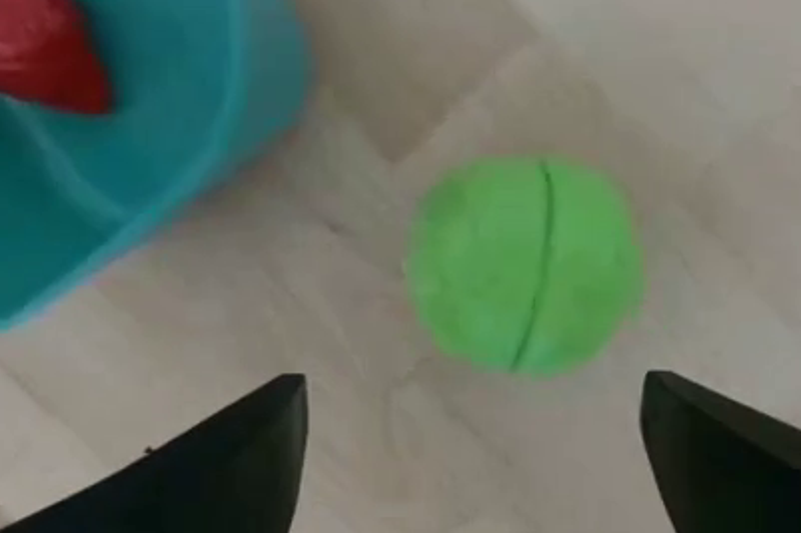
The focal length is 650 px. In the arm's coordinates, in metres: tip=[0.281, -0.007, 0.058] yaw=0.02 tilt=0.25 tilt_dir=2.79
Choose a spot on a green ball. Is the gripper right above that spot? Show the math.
Green ball: at (524, 264)
Going straight down, the gripper lands at: (486, 347)
Offset right in the picture ~ 0.006 m
Offset up in the picture ~ 0.018 m
Picture right, in the arm's axes = (cos(yaw), sin(yaw)) = (cos(0.02), sin(0.02)) = (1.000, 0.020)
Picture up, in the arm's axes = (-sin(yaw), cos(yaw)) = (-0.020, 1.000)
Move = offset right * picture right + offset up * picture up = 0.006 * (1.000, 0.020) + 0.018 * (-0.020, 1.000) = (0.006, 0.018) m
Goal = tip + move = (0.281, -0.007) + (0.006, 0.018) = (0.287, 0.011) m
Distance to move = sqrt(0.006**2 + 0.018**2) = 0.019 m
Lined up (within 0.02 m)? 0.019 < 0.02, so yes
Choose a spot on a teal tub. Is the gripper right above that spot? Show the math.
Teal tub: at (6, 164)
Going straight down, the gripper lands at: (486, 347)
Offset right in the picture ~ -0.131 m
Offset up in the picture ~ 0.033 m
Picture right, in the arm's axes = (cos(yaw), sin(yaw)) = (cos(0.02), sin(0.02)) = (1.000, 0.020)
Picture up, in the arm's axes = (-sin(yaw), cos(yaw)) = (-0.020, 1.000)
Move = offset right * picture right + offset up * picture up = -0.131 * (1.000, 0.020) + 0.033 * (-0.020, 1.000) = (-0.132, 0.030) m
Goal = tip + move = (0.281, -0.007) + (-0.132, 0.030) = (0.149, 0.023) m
Distance to move = sqrt((-0.132)**2 + 0.030**2) = 0.135 m
Lined up (within 0.02 m)? 0.135 >= 0.02, so no
